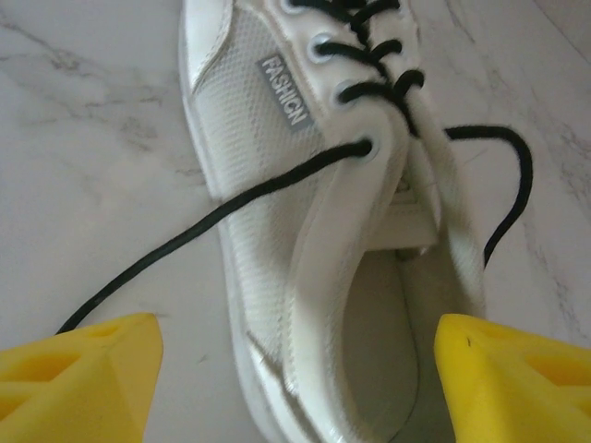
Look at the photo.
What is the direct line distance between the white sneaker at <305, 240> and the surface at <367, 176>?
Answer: 0.024 metres
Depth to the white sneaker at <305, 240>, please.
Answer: 0.098 metres
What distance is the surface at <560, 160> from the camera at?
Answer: 0.221 metres
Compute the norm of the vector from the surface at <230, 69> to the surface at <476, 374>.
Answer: 0.110 metres
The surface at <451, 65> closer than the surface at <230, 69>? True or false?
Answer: false
